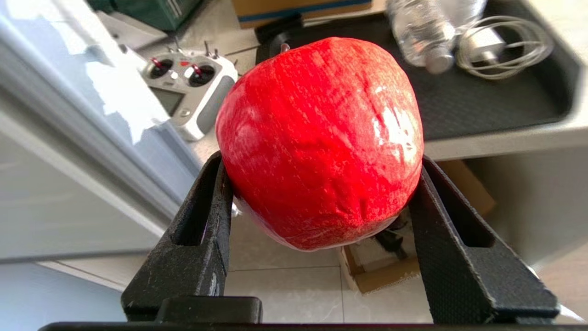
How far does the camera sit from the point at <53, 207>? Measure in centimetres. ~30.4 cm
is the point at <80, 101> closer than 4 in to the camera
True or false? False
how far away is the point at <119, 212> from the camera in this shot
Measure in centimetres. ~30.6 cm
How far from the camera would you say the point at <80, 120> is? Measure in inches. ~8.2 in
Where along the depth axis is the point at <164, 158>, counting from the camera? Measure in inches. ~11.8 in
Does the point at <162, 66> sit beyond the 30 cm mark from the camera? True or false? True
